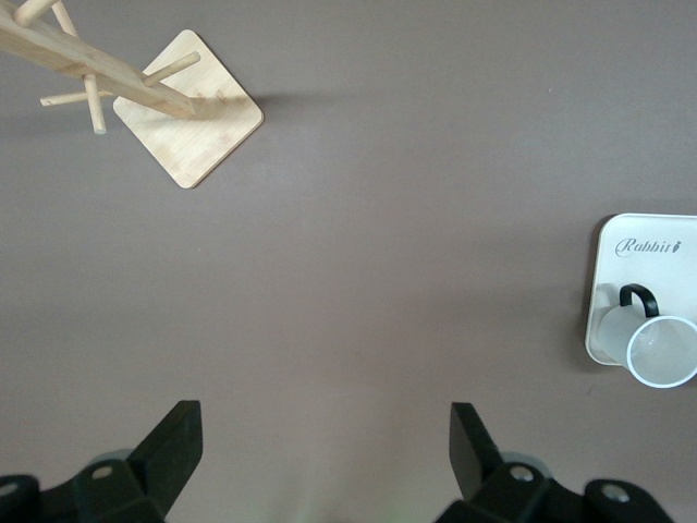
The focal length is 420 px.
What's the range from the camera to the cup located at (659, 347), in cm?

About 58.4 cm

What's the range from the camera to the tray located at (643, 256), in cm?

About 59.2 cm

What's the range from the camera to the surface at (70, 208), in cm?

About 63.5 cm

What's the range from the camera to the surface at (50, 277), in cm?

About 65.3 cm

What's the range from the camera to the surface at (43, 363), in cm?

About 67.7 cm

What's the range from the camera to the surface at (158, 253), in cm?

About 63.7 cm

